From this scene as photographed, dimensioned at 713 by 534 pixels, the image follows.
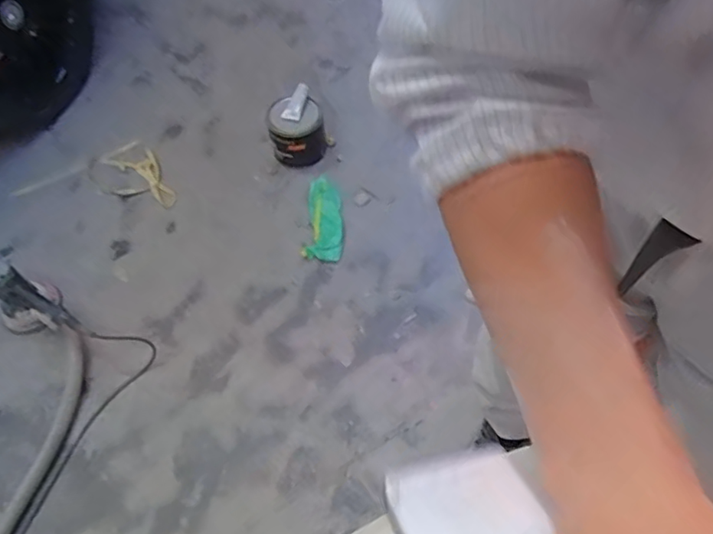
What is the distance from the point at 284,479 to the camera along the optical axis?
119.9 cm

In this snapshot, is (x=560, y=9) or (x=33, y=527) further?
(x=33, y=527)

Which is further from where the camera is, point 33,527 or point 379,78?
point 33,527

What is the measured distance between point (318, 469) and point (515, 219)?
1.063m

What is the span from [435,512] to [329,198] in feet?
4.252

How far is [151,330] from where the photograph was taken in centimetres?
137.3

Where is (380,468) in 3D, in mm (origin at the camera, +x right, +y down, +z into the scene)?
(50, 422, 1223)

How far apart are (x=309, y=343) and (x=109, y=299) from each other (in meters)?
0.491

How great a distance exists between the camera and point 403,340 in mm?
1366

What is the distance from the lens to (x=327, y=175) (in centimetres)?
159.4

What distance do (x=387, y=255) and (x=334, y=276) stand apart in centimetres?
14.7

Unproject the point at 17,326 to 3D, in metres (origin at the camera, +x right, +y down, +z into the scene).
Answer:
(-0.792, 0.139, 1.384)

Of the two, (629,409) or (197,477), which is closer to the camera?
(629,409)

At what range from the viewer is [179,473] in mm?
1193

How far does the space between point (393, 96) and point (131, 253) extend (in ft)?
4.406

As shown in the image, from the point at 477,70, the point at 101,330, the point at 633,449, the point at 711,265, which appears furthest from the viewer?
the point at 101,330

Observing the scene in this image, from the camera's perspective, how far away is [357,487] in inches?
47.49

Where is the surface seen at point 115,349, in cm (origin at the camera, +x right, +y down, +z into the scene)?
(-53.4, 18.2, 130.7)

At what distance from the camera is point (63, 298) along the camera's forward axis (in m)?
1.398

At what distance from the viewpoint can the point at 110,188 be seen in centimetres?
161.2

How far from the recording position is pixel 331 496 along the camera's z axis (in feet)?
3.919

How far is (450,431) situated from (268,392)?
0.403 m

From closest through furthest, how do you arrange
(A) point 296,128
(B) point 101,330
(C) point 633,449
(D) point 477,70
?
(C) point 633,449 → (D) point 477,70 → (B) point 101,330 → (A) point 296,128
